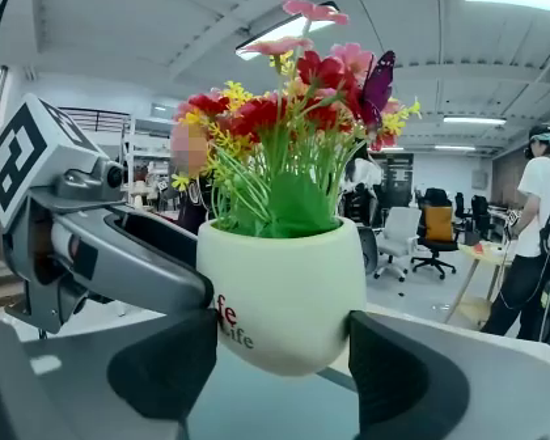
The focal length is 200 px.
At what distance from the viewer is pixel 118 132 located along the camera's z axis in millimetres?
5924

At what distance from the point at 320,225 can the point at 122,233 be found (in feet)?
0.38

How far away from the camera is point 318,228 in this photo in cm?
9.8

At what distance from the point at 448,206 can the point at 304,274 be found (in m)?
3.32

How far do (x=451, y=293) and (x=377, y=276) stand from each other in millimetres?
872

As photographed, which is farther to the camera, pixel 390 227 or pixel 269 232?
pixel 390 227

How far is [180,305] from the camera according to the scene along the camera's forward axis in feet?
0.32

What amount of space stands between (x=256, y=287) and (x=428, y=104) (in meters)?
4.86

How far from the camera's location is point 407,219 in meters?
2.23

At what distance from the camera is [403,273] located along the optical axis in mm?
2226

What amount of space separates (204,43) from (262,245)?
111.69 inches

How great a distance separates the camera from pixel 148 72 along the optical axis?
2.44 meters

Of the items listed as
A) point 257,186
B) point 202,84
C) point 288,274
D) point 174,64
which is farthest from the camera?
point 202,84

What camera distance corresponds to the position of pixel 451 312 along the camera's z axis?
1.09 meters

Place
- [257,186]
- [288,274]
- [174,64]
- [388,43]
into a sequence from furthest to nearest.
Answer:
[174,64], [388,43], [257,186], [288,274]

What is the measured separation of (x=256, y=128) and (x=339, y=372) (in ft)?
1.05

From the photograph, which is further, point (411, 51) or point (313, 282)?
point (411, 51)

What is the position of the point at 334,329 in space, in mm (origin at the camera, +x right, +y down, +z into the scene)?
(28, 52, 84)

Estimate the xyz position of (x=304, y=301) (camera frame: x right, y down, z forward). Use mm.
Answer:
(12, 35, 80)

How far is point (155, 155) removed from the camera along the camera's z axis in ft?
7.36

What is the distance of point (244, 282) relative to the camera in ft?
0.28

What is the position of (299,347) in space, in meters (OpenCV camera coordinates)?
(0.011, 0.059, 0.081)

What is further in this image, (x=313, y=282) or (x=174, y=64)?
(x=174, y=64)
